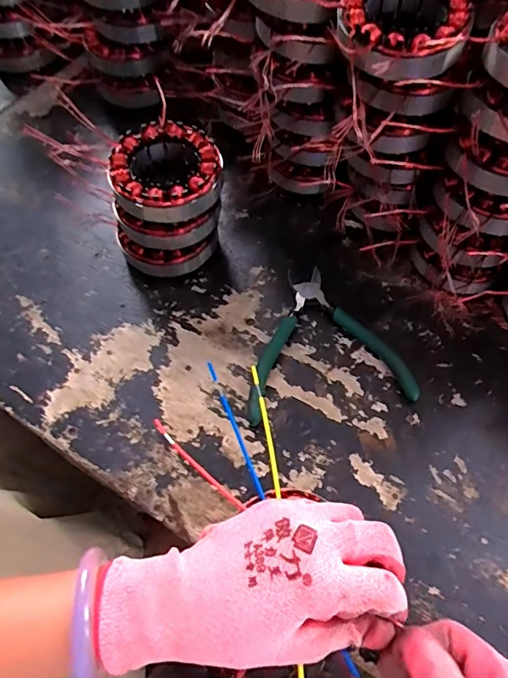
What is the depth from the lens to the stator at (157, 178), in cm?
36.8
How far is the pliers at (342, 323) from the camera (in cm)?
38.2
